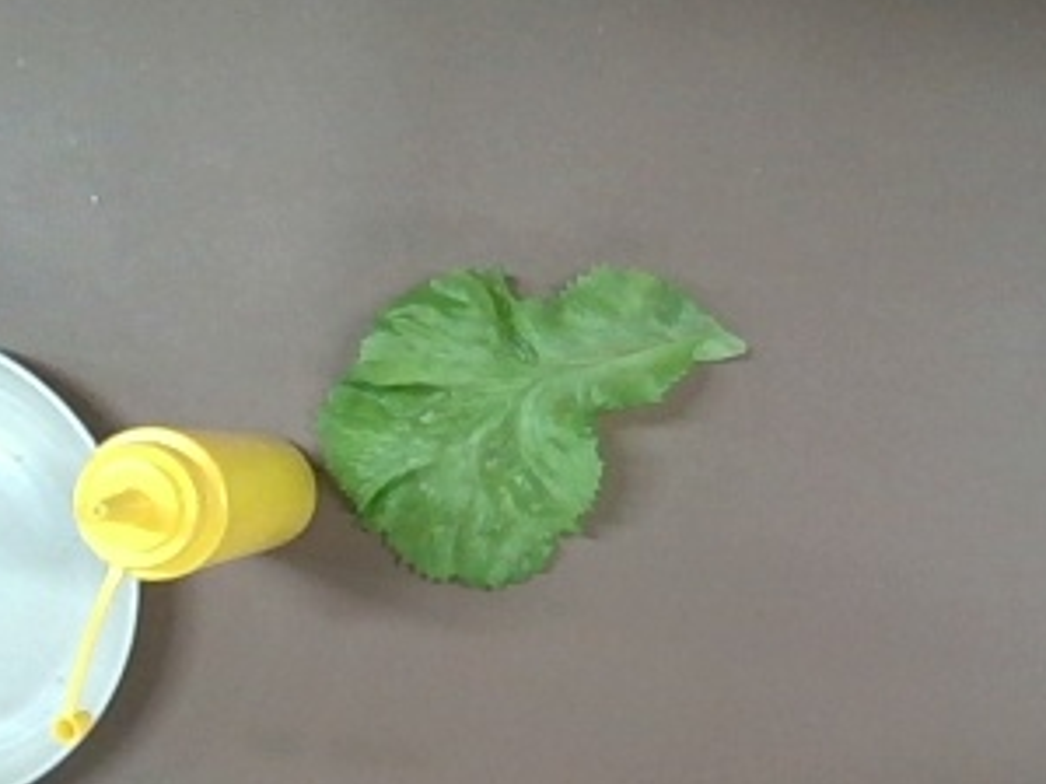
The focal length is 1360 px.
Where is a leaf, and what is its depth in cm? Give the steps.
Location: (463, 421)
Edges: (383, 530), (621, 269)
Size in pixels = √((621 - 383)² + (530 - 269)²) = 353 px
Real size ≈ 14.1 cm
Distance from the camera = focal length × real size / size in pixels = 1360 × 14.1 / 353 = 54.3 cm
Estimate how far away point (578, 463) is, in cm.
53.0
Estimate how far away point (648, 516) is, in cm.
55.5
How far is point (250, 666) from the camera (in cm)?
56.6
